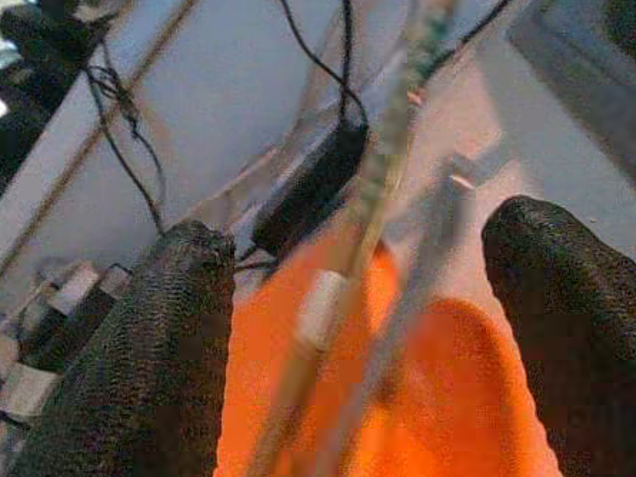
**Question:** What depth does the camera see the surface at <326, 119> at (m)?
**Answer:** 0.497 m

**Question:** What depth does the camera see the surface at <345, 106> at (m)?
**Answer:** 0.449 m

**Question:** What depth does the camera see the surface at <589, 289> at (m)?
**Answer:** 0.073 m

**Question:** What depth does the camera see the surface at <549, 240> at (m)?
**Answer:** 0.083 m

**Question:** What depth does the camera see the surface at <569, 367> at (m)?
**Answer:** 0.078 m

